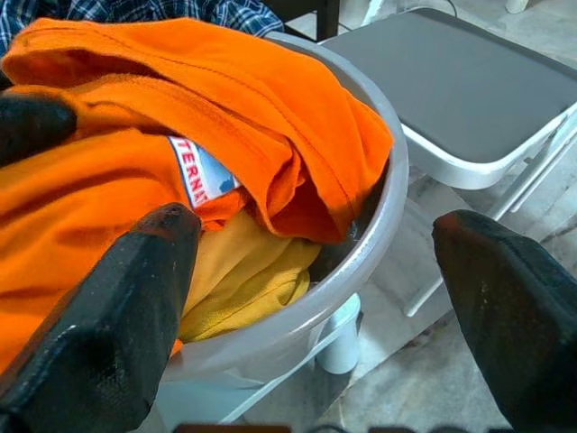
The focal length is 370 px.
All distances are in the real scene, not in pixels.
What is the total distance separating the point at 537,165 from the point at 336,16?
23.17 inches

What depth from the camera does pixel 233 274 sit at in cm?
21.4

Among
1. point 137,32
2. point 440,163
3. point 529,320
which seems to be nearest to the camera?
point 529,320

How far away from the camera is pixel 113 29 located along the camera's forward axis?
193mm

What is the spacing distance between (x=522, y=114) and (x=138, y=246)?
2.069ft

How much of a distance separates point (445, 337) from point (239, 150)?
0.762 meters

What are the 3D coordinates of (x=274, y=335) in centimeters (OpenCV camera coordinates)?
(-0.7, 6.1, 18.4)

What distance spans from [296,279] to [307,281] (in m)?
0.014

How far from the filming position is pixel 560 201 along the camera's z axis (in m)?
0.980

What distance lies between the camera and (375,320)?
31.88 inches

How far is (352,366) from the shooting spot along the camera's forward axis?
0.750 metres

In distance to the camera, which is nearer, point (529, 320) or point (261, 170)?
point (529, 320)

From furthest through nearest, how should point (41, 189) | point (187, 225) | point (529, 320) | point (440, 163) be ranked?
point (440, 163) > point (41, 189) > point (187, 225) > point (529, 320)

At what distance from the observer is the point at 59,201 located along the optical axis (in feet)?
0.462

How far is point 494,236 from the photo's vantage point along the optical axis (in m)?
0.079

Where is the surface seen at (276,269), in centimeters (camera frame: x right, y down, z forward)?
(-0.7, 3.5, 23.1)

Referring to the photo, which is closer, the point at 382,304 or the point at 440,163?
the point at 440,163

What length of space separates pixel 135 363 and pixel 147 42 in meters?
0.182

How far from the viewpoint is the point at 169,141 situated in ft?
0.572

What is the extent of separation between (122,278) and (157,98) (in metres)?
0.141

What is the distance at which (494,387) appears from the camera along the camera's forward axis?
0.249 feet

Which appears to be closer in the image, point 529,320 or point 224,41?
point 529,320

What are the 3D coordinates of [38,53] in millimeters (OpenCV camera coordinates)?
(-126, -81, 184)
